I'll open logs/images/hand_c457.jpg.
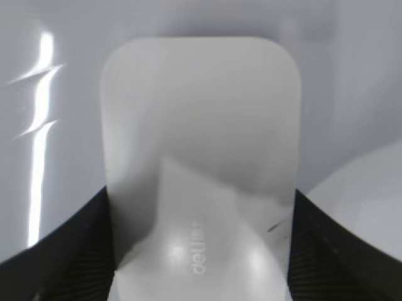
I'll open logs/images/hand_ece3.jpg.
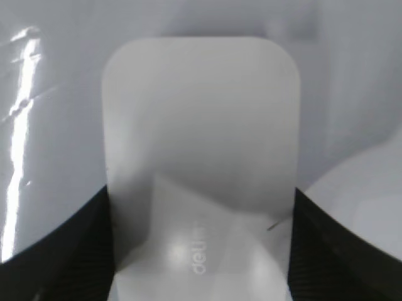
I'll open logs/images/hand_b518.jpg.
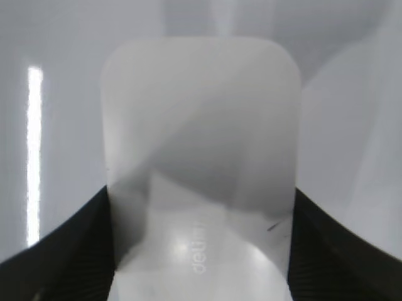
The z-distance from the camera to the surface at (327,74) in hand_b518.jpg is 165 millimetres.
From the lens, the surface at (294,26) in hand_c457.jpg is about 105 millimetres away.
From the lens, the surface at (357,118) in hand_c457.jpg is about 113 millimetres away.
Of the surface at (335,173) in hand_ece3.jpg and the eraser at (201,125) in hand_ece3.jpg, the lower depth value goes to the eraser at (201,125) in hand_ece3.jpg.
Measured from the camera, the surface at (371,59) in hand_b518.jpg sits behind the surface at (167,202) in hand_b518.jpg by 61 millimetres.
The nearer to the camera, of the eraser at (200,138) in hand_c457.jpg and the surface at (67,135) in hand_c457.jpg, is the eraser at (200,138) in hand_c457.jpg.
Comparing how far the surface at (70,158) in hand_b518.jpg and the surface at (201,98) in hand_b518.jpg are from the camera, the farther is the surface at (70,158) in hand_b518.jpg.
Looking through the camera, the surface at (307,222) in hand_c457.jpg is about 91 millimetres away.
